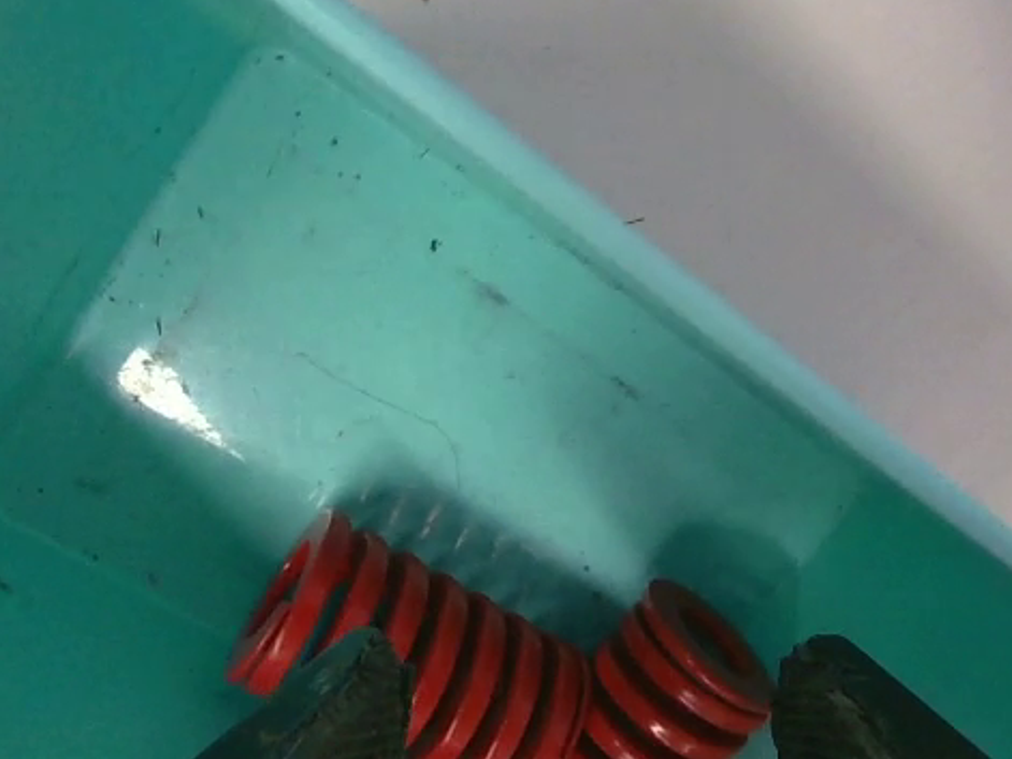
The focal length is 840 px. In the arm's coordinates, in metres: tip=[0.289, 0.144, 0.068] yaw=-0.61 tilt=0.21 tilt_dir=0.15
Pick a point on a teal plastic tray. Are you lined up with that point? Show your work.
Teal plastic tray: at (321, 299)
Going straight down, the gripper lands at: (531, 474)
Gap right in the picture: about -0.033 m
Gap up in the picture: about 0.033 m
Picture right, in the arm's axes = (cos(yaw), sin(yaw)) = (cos(-0.61), sin(-0.61)) = (0.820, -0.573)
Picture up, in the arm's axes = (-sin(yaw), cos(yaw)) = (0.573, 0.820)
Move = gap right * picture right + gap up * picture up = -0.033 * (0.820, -0.573) + 0.033 * (0.573, 0.820) = (-0.008, 0.046) m
Target = tip + move = (0.289, 0.144) + (-0.008, 0.046) = (0.281, 0.190) m
Distance to move = sqrt((-0.008)^2 + 0.046^2) = 0.047 m
Lined up (within 0.02 m)? 0.047 >= 0.02, so no
